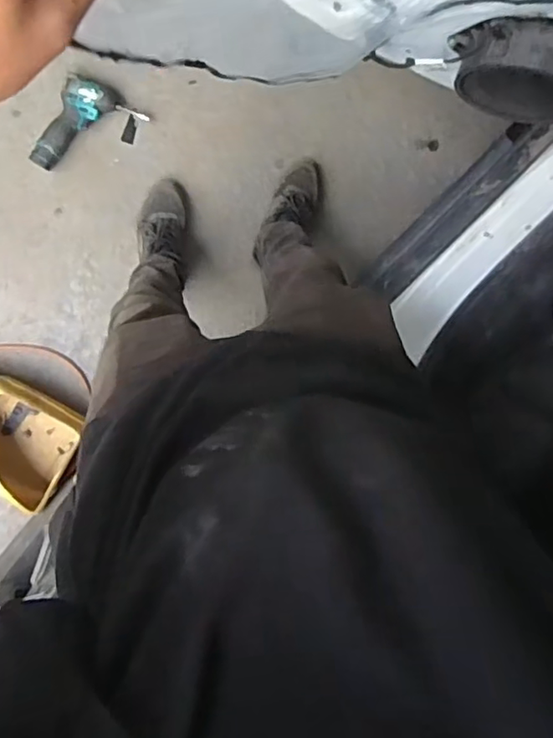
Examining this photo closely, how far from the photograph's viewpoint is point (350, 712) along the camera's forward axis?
25.3 cm

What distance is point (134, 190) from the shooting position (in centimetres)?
119.4

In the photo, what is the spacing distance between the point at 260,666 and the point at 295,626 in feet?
0.07

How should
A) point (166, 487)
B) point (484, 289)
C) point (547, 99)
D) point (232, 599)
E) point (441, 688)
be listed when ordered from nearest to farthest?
point (441, 688)
point (232, 599)
point (166, 487)
point (547, 99)
point (484, 289)

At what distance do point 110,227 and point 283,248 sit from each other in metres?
0.39

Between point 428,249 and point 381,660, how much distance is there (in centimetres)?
80.6

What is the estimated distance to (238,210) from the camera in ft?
4.11

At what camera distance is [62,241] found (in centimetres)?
116.7

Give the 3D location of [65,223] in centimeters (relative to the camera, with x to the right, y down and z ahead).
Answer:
(-44.5, -30.8, 115.7)

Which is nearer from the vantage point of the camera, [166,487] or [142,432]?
[166,487]

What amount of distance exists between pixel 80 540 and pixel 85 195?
93.7 centimetres

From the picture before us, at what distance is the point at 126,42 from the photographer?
40.66 inches

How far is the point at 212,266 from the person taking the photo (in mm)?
1279

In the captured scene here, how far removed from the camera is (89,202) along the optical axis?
1.15 m

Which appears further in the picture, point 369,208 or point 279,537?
point 369,208

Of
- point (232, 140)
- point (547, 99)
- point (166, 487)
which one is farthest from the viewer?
point (232, 140)

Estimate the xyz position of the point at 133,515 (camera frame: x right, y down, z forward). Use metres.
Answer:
(-0.091, 0.086, 0.372)

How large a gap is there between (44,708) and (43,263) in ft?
3.40

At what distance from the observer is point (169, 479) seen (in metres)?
0.38

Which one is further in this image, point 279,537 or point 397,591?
point 279,537

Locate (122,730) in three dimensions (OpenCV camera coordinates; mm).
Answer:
(-67, 149, 268)

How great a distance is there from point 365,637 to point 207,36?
3.689 ft

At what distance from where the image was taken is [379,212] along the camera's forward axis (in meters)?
1.32
